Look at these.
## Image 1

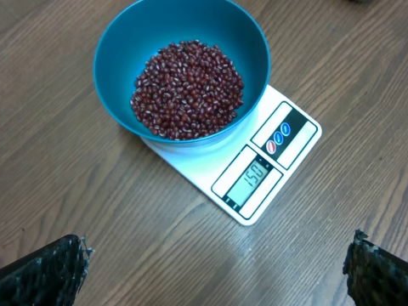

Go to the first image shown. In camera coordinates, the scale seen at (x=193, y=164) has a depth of 31.2 centimetres.
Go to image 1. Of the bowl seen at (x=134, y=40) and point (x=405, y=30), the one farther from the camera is point (x=405, y=30).
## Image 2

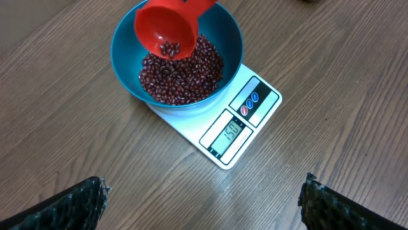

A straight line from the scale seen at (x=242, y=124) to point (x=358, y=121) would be 19.5 centimetres long.
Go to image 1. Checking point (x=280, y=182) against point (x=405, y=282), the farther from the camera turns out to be point (x=280, y=182).
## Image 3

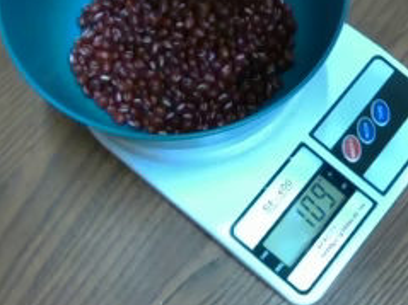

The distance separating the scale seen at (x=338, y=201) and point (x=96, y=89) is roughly 14.7 centimetres.
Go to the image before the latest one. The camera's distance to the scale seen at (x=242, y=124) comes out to 31.6 centimetres.
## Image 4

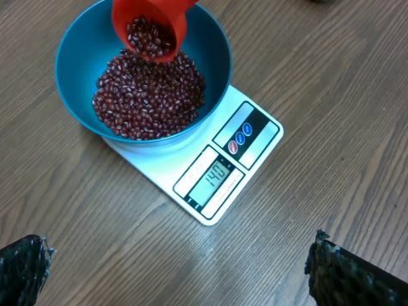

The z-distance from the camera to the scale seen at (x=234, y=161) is 32.1 centimetres.
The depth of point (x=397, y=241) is 32.7 centimetres.
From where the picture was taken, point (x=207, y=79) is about 31.2 centimetres away.
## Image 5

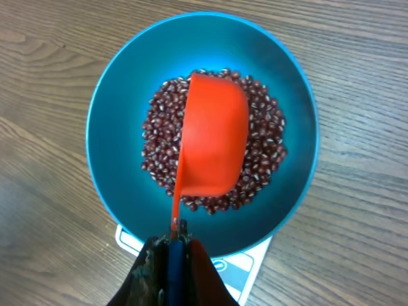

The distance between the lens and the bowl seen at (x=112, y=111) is 22.5 centimetres.
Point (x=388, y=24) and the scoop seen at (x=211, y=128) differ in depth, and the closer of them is the scoop seen at (x=211, y=128).
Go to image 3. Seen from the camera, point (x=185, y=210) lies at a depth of 31.0 centimetres.
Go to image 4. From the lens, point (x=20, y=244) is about 7.8 centimetres away.
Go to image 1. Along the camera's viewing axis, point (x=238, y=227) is 31.1 centimetres out.
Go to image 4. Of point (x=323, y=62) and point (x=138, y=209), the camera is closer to point (x=138, y=209).
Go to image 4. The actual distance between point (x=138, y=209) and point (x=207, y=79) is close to 16.8 centimetres.
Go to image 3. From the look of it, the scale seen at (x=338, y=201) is 30.8 centimetres from the camera.
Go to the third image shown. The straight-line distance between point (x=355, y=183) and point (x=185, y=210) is 9.8 centimetres.
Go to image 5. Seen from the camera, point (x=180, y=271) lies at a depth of 7.5 centimetres.
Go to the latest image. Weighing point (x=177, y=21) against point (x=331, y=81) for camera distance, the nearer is point (x=177, y=21).
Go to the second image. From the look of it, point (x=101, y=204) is 9.5 centimetres from the camera.
